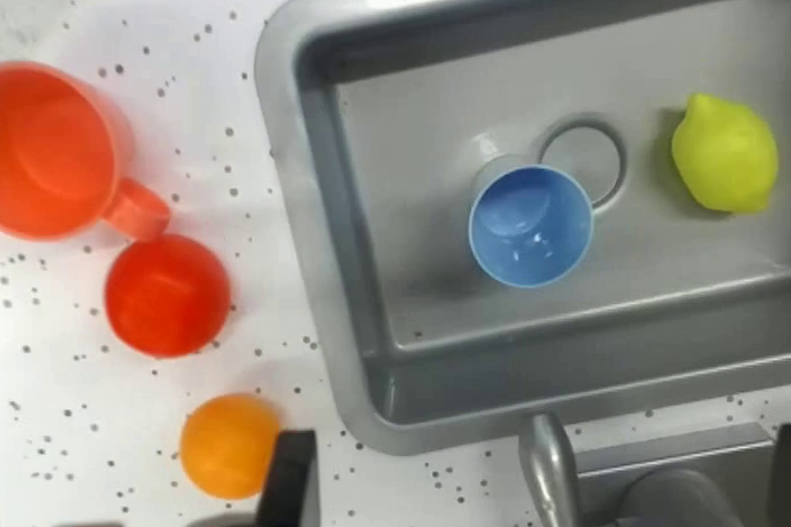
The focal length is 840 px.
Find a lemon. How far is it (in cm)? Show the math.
Location: (726, 154)
Edge pixels: (711, 209), (739, 102)
Size in the image = √((739 - 711)² + (209 - 102)²) = 111 px
True size ≈ 4.5 cm
Depth = focal length × true size / size in the image = 840 × 4.5 / 111 = 34.1 cm
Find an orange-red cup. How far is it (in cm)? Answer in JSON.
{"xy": [36, 150], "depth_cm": 31.1}
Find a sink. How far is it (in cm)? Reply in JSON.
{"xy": [418, 145], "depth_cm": 37.3}
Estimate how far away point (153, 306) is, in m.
0.303
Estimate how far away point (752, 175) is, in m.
0.350
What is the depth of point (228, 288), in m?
0.321
